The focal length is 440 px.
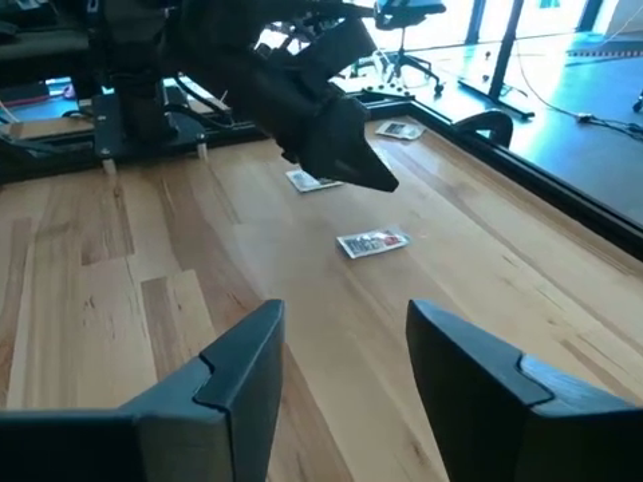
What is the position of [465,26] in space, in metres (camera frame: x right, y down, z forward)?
(1.289, -1.929, 3.900)

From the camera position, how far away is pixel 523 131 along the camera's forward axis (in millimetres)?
2802

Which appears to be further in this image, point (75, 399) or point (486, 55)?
point (486, 55)

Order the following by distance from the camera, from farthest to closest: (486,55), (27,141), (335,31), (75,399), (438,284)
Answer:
1. (486,55)
2. (27,141)
3. (438,284)
4. (335,31)
5. (75,399)

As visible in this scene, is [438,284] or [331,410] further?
[438,284]

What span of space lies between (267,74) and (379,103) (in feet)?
1.170

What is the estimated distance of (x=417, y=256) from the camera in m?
0.382

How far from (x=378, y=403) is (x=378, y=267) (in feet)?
0.425

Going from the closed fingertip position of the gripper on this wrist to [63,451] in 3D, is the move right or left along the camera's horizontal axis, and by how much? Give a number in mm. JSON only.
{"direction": "left", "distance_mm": 30}

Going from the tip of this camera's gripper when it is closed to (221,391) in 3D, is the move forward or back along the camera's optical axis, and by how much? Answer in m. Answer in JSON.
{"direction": "back", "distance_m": 0.047}

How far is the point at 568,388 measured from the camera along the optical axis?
0.063 metres

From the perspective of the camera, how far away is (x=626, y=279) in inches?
14.28

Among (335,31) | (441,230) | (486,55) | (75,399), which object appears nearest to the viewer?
(75,399)

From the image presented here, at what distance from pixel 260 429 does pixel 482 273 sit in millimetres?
321

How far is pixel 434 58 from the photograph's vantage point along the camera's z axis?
3799 mm

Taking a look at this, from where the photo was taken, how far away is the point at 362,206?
1.457 feet

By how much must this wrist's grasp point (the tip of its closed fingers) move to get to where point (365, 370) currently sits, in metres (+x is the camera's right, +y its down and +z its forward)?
(0.020, 0.066, 0.177)

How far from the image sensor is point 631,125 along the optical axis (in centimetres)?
283.3

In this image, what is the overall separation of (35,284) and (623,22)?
515.5cm

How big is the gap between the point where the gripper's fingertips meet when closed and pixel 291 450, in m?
0.167

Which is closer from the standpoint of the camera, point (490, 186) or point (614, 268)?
point (614, 268)

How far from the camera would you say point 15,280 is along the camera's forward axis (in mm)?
344

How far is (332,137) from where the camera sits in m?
0.306

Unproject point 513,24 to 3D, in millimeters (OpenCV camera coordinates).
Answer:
(1318, -1486, 2988)

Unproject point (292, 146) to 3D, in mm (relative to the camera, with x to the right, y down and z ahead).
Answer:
(-22, -72, 333)

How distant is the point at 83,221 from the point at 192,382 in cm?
40.6

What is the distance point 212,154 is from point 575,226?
405mm
